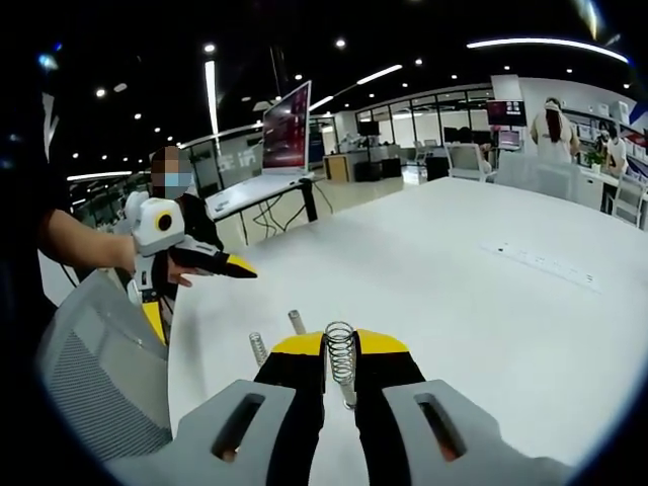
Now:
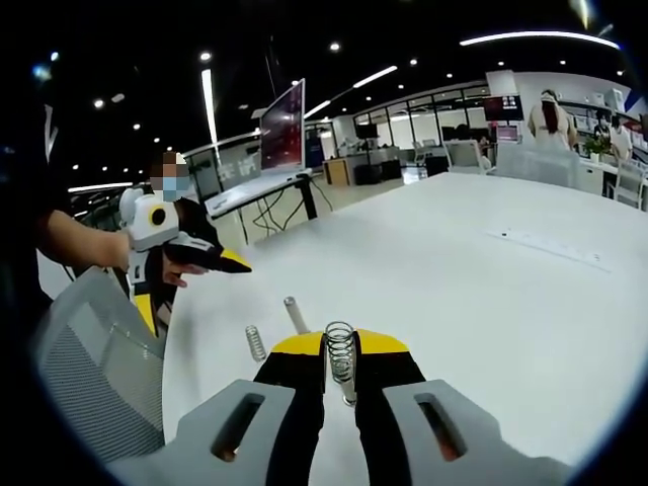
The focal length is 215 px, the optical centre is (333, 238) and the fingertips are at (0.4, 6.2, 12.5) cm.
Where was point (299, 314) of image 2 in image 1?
[301, 324]
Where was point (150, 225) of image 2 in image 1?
[156, 230]
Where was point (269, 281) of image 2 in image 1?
[272, 285]
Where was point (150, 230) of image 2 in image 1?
[156, 235]
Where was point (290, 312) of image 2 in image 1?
[293, 323]
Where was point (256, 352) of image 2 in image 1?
[261, 357]
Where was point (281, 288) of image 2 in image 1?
[284, 293]
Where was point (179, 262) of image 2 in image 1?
[184, 265]
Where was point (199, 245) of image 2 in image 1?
[205, 250]
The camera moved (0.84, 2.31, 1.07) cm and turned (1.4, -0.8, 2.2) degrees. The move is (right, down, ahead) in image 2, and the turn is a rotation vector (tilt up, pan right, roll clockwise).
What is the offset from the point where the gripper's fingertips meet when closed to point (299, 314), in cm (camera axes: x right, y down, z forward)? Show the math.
Same point in image 1: (301, 324)
Lens distortion: too large to triangulate
Depth ≈ 21.1 cm
Right of the camera ≈ -3.5 cm
Down from the camera ≈ 7.8 cm
Offset = (right, down, depth) - fingertips = (-3.5, 7.8, 21.1) - (0.4, 6.2, 12.5) = (-3.9, 1.6, 8.6) cm
Between the fingers? no
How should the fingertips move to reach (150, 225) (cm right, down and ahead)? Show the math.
Same point in image 1: (156, 230)
Lens distortion: too large to triangulate
Depth ≈ 18.6 cm
Right of the camera ≈ -21.7 cm
Down from the camera ≈ -1.6 cm
Offset = (right, down, depth) - fingertips = (-21.7, -1.6, 18.6) - (0.4, 6.2, 12.5) = (-22.1, -7.8, 6.1) cm
Between the fingers? no
